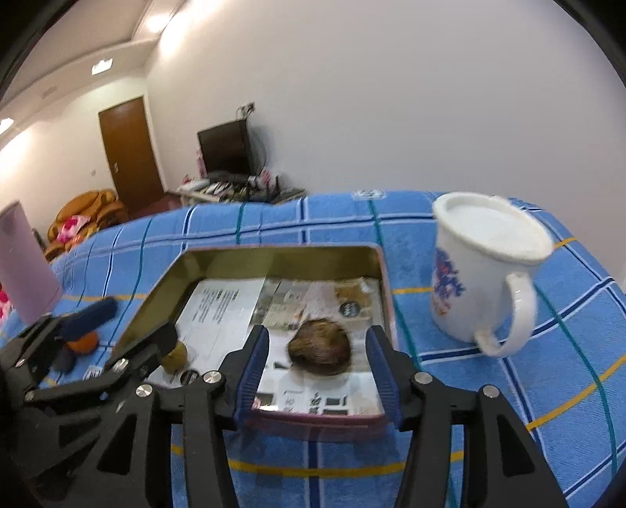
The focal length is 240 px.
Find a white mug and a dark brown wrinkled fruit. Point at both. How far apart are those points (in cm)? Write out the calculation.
White mug: at (484, 269), depth ≈ 11.9 cm
Dark brown wrinkled fruit: at (318, 346), depth ≈ 15.0 cm
Difference across the image ≈ 11.2 cm
Depth difference = 15.0 − 11.9 = 3.1 cm
Total distance = √(difference across the image² + depth difference²) = √(11.2² + 3.1²) = 11.6 cm
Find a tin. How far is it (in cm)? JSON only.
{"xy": [274, 258], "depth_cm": 22.8}
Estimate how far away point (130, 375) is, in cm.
7.8
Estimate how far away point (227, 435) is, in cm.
12.5
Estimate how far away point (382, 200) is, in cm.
25.6
